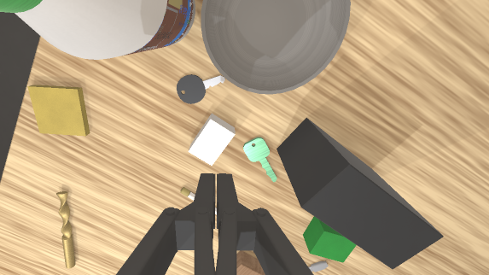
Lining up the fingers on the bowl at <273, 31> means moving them 48 millimeters to the right and 91 millimeters up.
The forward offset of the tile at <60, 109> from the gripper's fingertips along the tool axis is 96 millimeters.
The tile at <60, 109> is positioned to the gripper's left.
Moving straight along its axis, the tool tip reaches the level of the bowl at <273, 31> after 91 millimeters.
